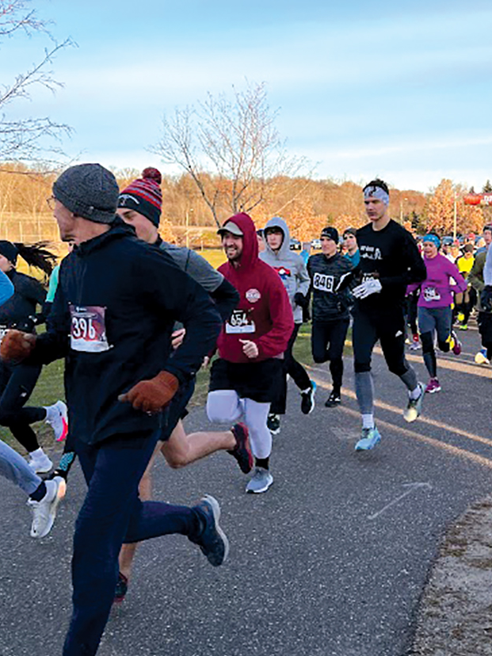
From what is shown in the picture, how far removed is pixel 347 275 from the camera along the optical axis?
29.5 feet

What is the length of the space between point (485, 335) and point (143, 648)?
1029 cm

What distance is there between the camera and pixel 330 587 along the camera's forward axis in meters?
4.08

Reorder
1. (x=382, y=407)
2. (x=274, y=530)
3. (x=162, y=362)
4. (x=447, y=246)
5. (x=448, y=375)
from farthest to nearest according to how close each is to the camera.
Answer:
1. (x=447, y=246)
2. (x=448, y=375)
3. (x=382, y=407)
4. (x=274, y=530)
5. (x=162, y=362)

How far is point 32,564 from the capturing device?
4398 mm

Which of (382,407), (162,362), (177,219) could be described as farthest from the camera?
(177,219)

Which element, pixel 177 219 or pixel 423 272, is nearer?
pixel 423 272

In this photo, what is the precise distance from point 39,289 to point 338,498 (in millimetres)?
2764

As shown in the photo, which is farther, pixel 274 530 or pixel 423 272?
pixel 423 272

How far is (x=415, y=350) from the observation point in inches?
580

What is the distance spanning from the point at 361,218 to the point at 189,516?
7145 cm

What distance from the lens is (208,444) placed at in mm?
5124

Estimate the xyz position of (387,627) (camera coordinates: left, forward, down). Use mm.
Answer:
(-624, 3654, 1323)

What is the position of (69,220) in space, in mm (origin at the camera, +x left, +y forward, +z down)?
(652, 3053, -396)

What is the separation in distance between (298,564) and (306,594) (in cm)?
38

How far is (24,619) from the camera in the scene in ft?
12.3

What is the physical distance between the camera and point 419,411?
8.81 m

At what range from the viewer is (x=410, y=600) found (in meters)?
3.93

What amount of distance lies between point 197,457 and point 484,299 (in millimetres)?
8486

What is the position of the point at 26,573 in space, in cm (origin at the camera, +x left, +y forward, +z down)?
(113, 427, 127)

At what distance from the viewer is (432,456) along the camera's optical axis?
676 cm

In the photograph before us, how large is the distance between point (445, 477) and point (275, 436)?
2017 mm

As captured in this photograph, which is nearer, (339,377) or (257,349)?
(257,349)
